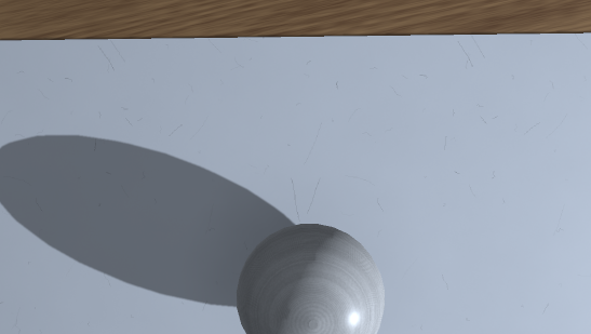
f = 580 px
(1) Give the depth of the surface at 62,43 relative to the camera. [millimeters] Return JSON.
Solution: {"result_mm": 282}
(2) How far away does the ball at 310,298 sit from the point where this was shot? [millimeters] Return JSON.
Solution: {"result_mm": 231}
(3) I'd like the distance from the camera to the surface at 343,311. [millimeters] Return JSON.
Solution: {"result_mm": 233}
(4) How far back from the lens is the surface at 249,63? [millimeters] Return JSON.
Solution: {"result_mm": 285}
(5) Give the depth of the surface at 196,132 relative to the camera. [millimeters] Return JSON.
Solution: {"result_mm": 288}
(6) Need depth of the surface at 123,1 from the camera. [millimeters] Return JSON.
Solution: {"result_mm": 282}
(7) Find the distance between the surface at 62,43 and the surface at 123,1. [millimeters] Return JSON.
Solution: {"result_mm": 37}
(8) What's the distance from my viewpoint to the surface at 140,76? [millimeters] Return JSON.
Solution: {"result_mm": 285}
